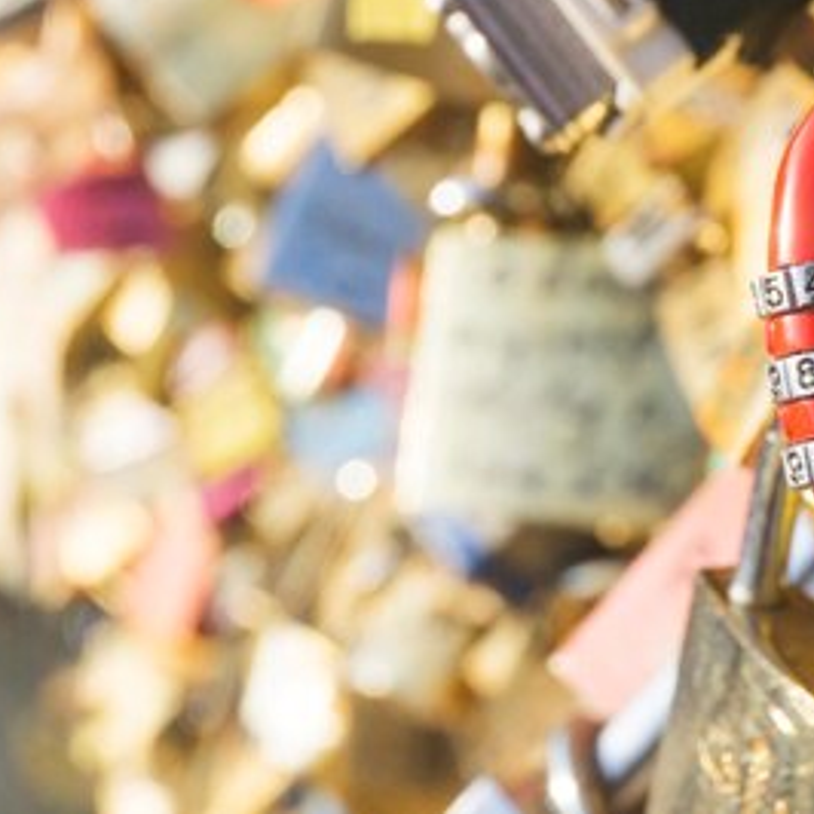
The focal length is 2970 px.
How far does the engraved padlock at 537,368 lie from the point of view of this shot? Round it. Answer: 42 cm.
What's the grasp width for the engraved padlock at 537,368? Round it. Answer: 4 cm.
